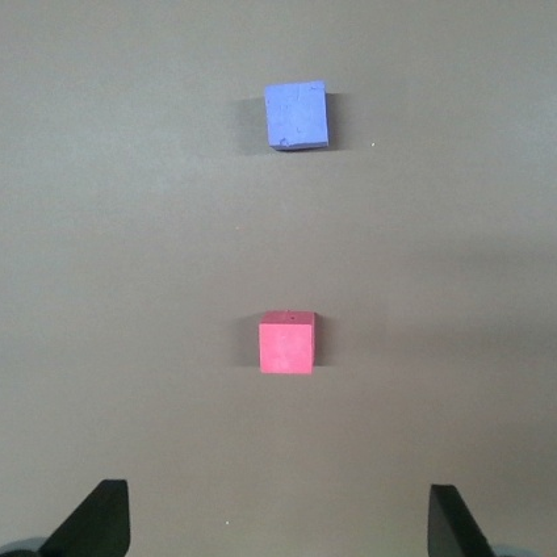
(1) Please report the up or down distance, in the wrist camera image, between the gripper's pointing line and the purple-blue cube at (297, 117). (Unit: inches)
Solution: 9.3 up
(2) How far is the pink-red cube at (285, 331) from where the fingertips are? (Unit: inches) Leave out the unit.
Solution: 16.2
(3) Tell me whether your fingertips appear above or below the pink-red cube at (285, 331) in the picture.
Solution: below
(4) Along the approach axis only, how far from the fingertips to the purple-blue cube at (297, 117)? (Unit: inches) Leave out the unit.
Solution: 14.7
